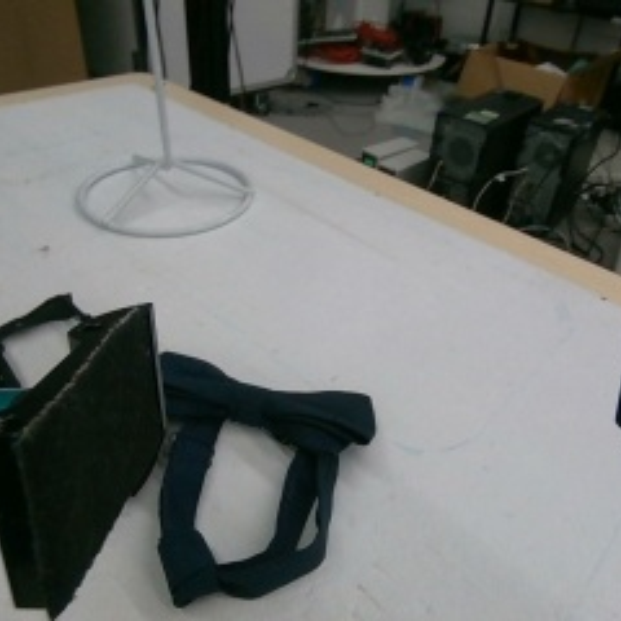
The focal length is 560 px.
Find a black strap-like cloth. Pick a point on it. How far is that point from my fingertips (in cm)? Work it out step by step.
Where the fingertips would meet: pixel (377, 352), depth: about 11.2 cm
Black strap-like cloth: pixel (316, 420), depth: about 24.6 cm
Ahead = object depth - fingertip depth = 24.6 - 11.2 = 13.4 cm
Right of the fingertips: about -1.5 cm
Down from the fingertips: about 4.0 cm
Straight-line distance = sqrt(ahead^2 + right^2 + down^2) = sqrt(13.4^2 + (-1.5)^2 + 4.0^2) = 14.1 cm
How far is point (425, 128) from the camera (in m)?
2.552
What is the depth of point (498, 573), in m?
0.222
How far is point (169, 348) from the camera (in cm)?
31.2
